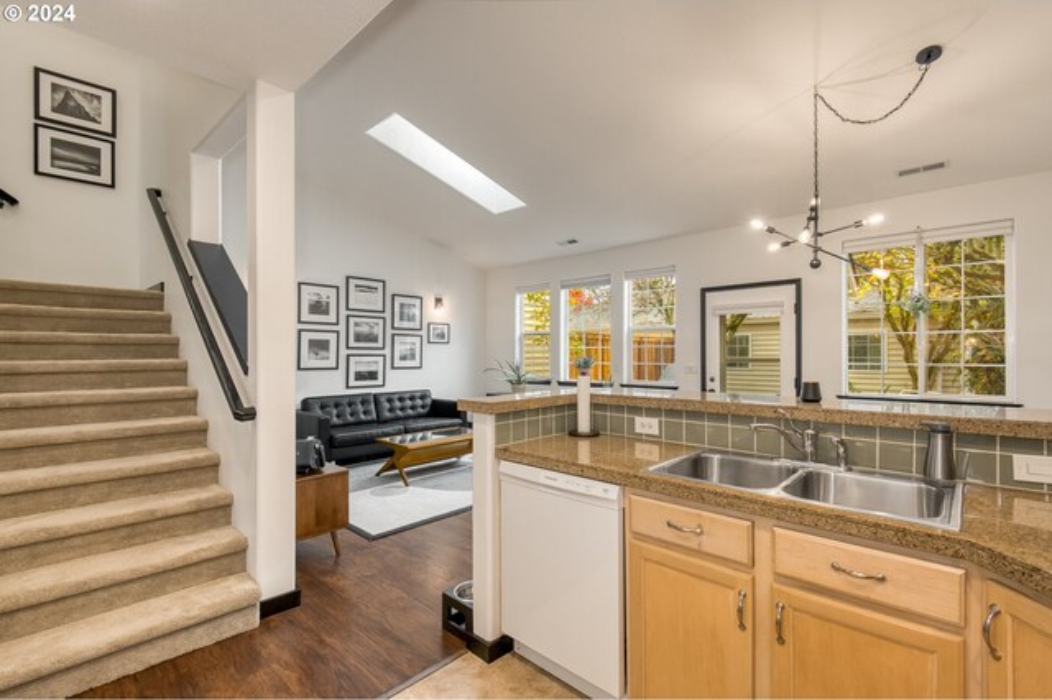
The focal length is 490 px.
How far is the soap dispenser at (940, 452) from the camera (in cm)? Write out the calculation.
Opposite edges: (940, 421), (939, 483)
True span ≈ 19.0 cm
Span in the image = √((940 - 939)² + (483 - 421)²) = 62 px
Distance from the camera = focal length · true span / span in the image = 490 · 19.0 / 62 = 150.2 cm
